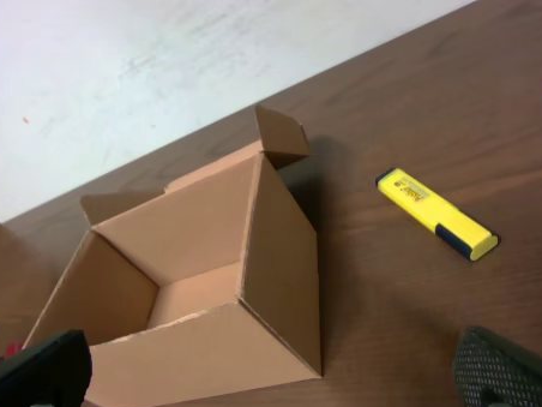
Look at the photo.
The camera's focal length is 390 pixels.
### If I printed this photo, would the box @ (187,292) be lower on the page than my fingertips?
no

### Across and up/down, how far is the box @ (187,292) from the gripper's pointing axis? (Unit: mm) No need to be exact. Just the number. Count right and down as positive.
(-82, 162)

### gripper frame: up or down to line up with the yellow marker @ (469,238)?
down

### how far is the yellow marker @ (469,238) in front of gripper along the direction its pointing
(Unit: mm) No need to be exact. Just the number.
150

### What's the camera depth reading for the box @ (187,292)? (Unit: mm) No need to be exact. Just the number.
392

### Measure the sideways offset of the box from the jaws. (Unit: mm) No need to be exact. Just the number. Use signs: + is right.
-82

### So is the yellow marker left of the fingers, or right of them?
right

